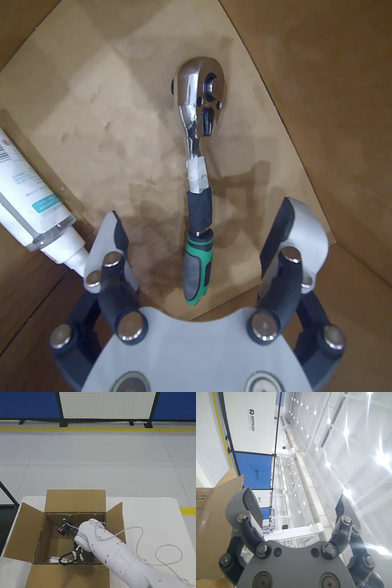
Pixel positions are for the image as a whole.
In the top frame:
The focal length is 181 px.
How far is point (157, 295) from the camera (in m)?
0.20
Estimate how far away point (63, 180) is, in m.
0.14
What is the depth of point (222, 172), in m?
0.15
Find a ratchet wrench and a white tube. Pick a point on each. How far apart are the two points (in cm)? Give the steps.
Ratchet wrench: pixel (198, 185), depth ≈ 12.6 cm
White tube: pixel (19, 185), depth ≈ 11.5 cm
Offset across the image ≈ 12.1 cm
Depth offset = 12.6 - 11.5 = 1.1 cm
Total distance = sqrt(offset across the image^2 + depth offset^2) = sqrt(12.1^2 + 1.1^2) = 12.1 cm
